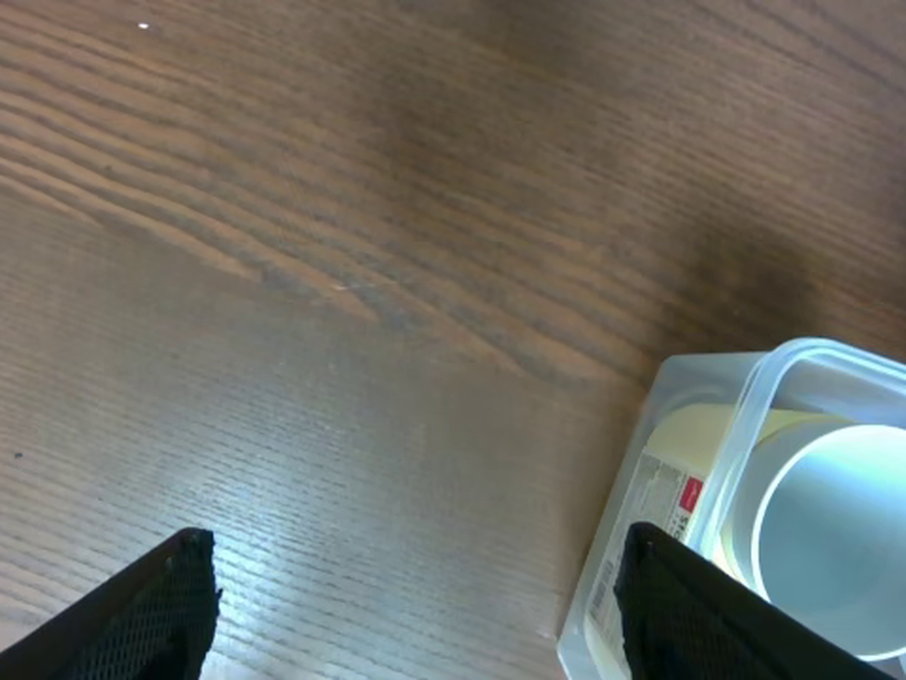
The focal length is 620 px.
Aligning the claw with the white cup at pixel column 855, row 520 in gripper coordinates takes 17 centimetres to the right and 9 centimetres down.
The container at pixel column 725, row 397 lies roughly 18 centimetres from the fingertips.
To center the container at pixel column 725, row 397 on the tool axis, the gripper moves 12 centimetres to the right and 5 centimetres down.
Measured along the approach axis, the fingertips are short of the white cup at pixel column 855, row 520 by 11 centimetres.
